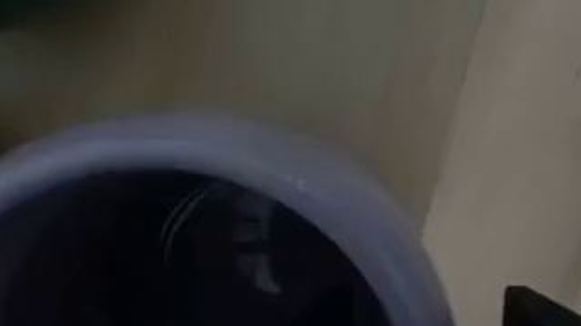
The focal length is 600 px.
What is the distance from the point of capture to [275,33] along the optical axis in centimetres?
18.2

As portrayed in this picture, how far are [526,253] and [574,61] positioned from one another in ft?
0.362

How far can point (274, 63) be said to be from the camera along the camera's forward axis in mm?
182

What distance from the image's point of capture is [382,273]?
7.9 centimetres

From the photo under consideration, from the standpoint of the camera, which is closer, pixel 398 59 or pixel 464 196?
pixel 398 59

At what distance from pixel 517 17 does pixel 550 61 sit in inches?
1.18

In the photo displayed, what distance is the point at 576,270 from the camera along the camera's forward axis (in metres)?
0.317

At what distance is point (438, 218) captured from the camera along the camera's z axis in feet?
1.062

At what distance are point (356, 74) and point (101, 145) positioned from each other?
0.363 ft

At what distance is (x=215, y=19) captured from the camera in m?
0.183

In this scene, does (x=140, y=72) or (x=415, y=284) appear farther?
(x=140, y=72)

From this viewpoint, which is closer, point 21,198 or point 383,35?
point 21,198

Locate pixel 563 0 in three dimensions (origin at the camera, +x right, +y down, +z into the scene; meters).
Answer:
(0.148, -0.089, 0.311)

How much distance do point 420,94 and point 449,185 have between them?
0.155 meters

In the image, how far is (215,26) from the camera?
7.19 inches

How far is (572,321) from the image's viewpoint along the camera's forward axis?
8.3cm

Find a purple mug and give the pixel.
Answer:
(142, 173)

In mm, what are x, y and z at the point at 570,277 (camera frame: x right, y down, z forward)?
(161, 65, 318)
